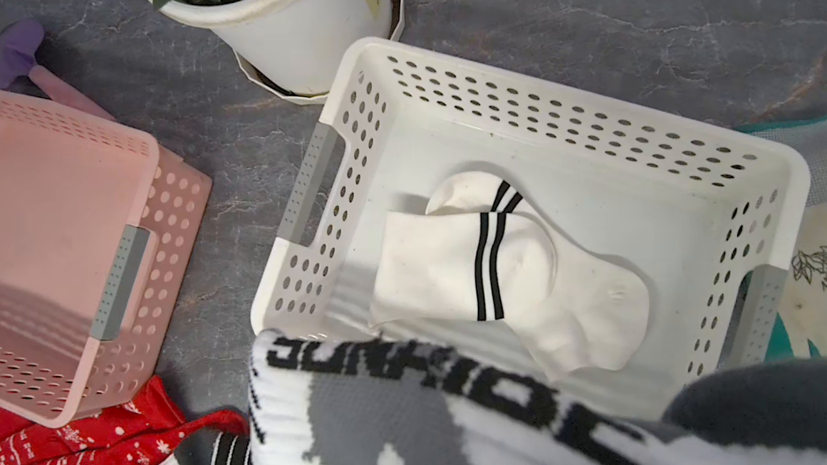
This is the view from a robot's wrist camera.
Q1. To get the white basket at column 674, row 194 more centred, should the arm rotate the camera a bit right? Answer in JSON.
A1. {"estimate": "yes"}

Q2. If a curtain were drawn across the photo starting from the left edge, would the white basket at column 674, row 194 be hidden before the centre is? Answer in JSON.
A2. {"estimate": "no"}

